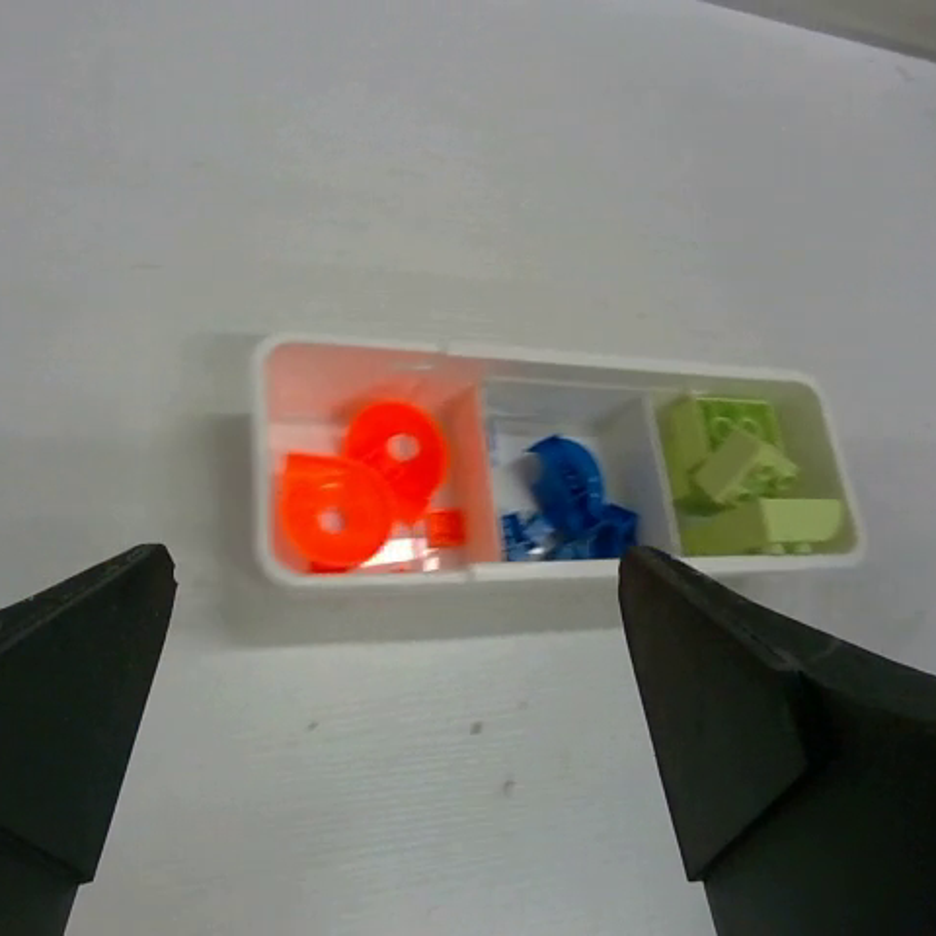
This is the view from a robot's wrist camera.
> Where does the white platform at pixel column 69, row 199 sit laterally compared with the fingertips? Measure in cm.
left by 16.0
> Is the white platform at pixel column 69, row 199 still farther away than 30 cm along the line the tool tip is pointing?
No.
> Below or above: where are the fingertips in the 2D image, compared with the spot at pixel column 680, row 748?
Above.
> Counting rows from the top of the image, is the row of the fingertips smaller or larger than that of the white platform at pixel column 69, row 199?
Larger.
